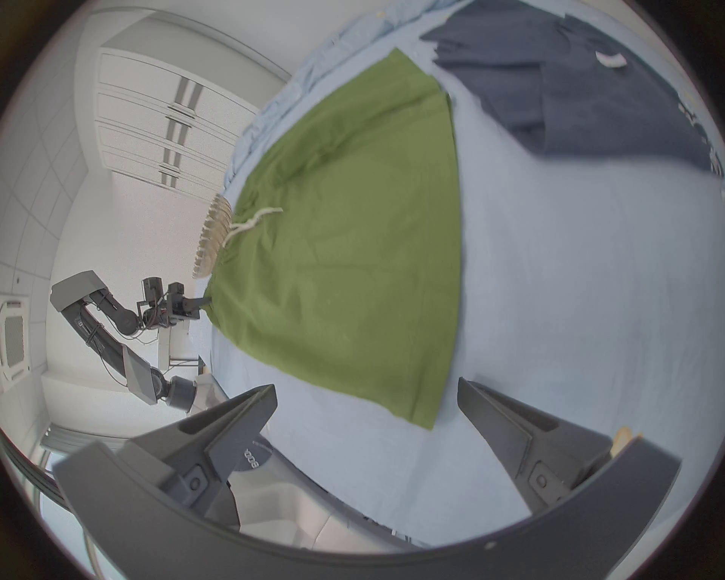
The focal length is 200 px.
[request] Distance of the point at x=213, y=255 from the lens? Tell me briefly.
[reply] The depth is 47.8 cm.
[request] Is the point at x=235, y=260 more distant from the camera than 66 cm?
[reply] No
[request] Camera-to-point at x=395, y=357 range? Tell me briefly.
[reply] Looks like 12.2 cm.
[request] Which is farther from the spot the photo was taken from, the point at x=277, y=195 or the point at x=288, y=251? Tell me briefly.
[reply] The point at x=277, y=195 is more distant.
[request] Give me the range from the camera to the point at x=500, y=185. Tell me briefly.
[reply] The point at x=500, y=185 sits about 9.7 cm away.
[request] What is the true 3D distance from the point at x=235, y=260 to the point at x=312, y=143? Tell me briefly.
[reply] Around 25.6 cm, point to point.
